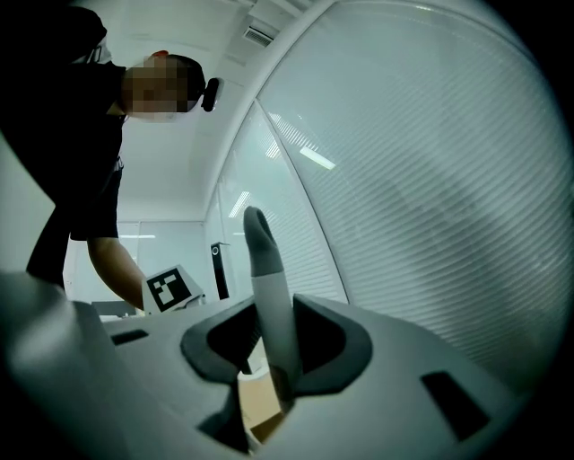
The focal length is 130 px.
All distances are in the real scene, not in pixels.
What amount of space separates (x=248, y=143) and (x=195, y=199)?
5.259 ft

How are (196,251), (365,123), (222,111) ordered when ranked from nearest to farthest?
(365,123) < (222,111) < (196,251)

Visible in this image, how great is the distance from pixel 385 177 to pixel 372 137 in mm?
145

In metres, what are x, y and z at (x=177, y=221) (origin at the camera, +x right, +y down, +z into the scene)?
(-1.908, -0.140, 2.040)

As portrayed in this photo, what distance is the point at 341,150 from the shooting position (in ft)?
1.42

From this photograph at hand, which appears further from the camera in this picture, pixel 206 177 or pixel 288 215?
pixel 206 177

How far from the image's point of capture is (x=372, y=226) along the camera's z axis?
1.225ft

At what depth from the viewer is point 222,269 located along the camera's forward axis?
69.6cm

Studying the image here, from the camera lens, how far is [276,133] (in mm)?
699

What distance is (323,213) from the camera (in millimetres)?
505

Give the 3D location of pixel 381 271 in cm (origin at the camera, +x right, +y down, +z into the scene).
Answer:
(29.6, 12.9, 35.1)

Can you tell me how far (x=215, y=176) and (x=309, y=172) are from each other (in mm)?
1646

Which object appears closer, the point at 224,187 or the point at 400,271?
the point at 400,271

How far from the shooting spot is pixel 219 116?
3.748 ft

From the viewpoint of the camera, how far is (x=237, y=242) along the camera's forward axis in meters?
1.16

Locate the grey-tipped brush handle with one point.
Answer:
(267, 287)

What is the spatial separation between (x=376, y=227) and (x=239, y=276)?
44.64 inches

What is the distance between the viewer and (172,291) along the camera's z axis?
0.16 metres
